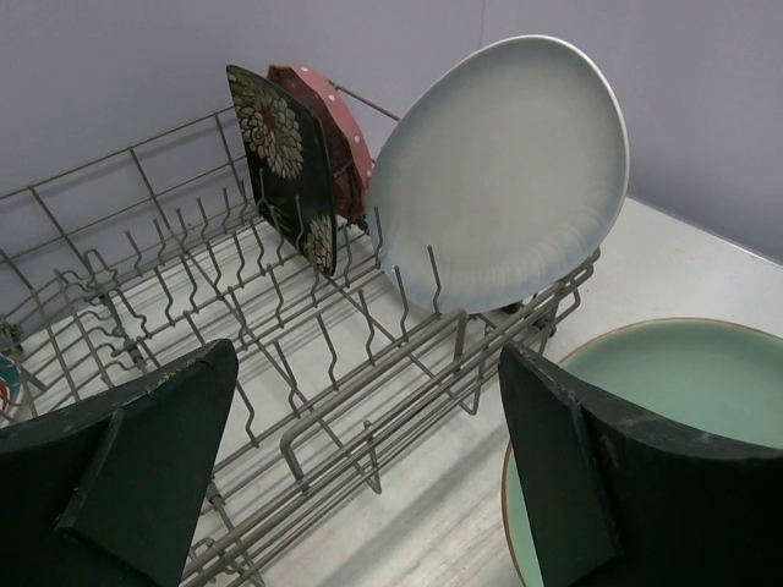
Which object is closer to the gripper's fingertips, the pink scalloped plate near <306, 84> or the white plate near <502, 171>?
The white plate
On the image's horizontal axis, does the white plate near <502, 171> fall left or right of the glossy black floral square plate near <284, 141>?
Right
